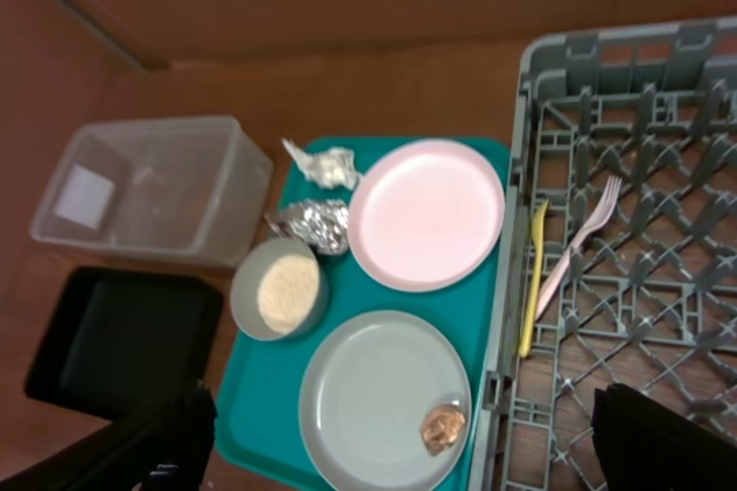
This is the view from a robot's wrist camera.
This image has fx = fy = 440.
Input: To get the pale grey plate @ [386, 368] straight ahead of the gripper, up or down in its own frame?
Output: Move the gripper down.
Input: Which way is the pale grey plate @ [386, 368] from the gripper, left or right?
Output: The pale grey plate @ [386, 368]? left.
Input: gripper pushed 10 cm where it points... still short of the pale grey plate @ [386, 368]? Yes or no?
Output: yes
